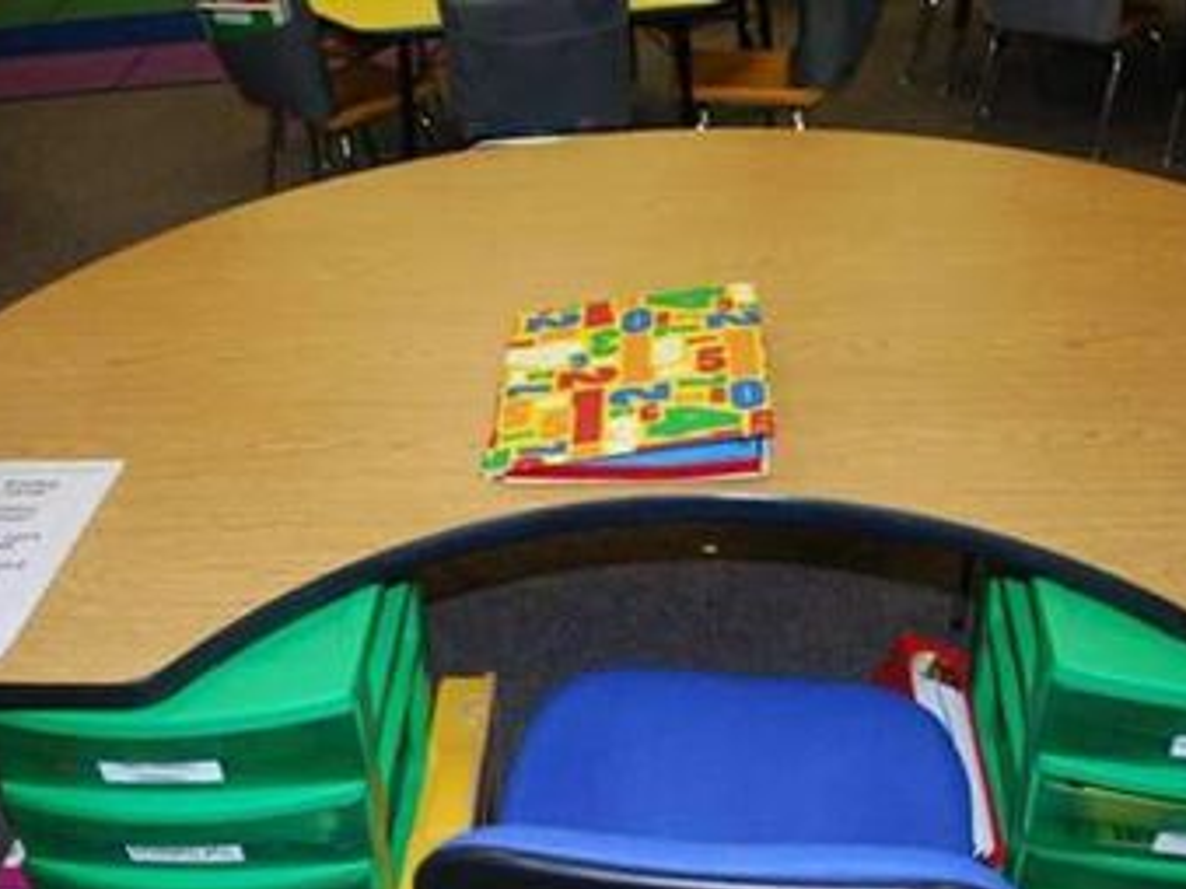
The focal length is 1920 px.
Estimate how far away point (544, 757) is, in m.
1.723
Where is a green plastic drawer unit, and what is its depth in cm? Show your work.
Location: (232, 712)
Edge pixels: (1, 775), (393, 666)
Span in pixels = √((393 - 1)² + (775 - 666)²) = 407 px
Real span ≈ 33.6 cm
Distance from the camera = focal length × real span / span in pixels = 1920 × 33.6 / 407 = 158.5 cm
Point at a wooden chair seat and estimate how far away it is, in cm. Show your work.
Location: (750, 78)
Edge pixels: (694, 71), (820, 92)
Span in pixels = √((820 - 694)² + (92 - 71)²) = 128 px
Real span ≈ 23.7 cm
Distance from the camera = focal length × real span / span in pixels = 1920 × 23.7 / 128 = 355.5 cm
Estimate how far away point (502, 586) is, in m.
2.689
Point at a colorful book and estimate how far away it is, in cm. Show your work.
Location: (634, 390)
Edge pixels: (498, 411), (764, 369)
Span in pixels = √((764 - 498)² + (411 - 369)²) = 269 px
Real span ≈ 24.1 cm
Distance from the camera = focal length × real span / span in pixels = 1920 × 24.1 / 269 = 172.0 cm
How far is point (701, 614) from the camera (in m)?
2.596
